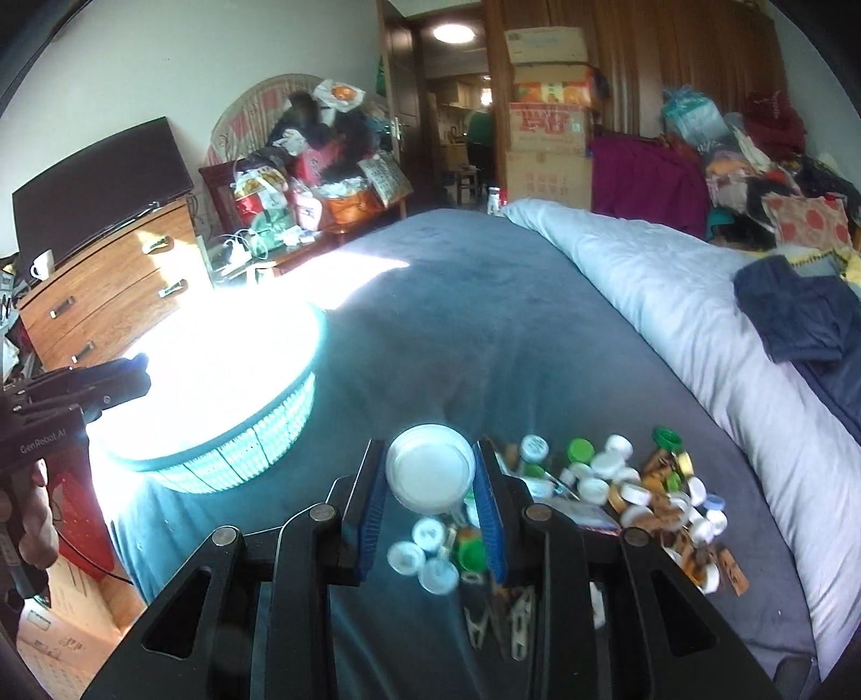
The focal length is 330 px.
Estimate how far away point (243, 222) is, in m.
1.322
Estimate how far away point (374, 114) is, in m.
1.730
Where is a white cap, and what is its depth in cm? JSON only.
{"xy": [431, 475], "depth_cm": 11.0}
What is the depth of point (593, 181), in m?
1.213
